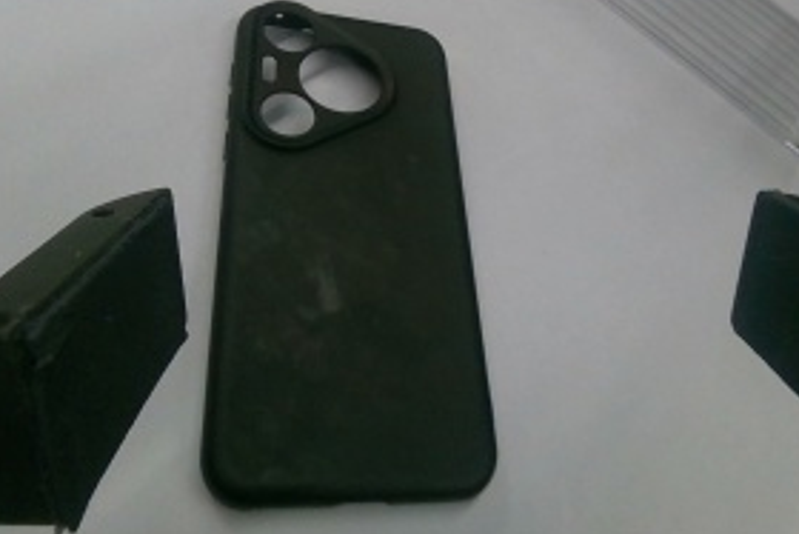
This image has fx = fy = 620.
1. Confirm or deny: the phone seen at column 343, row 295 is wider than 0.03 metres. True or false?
True.
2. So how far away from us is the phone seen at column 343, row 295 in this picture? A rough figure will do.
0.18 metres.
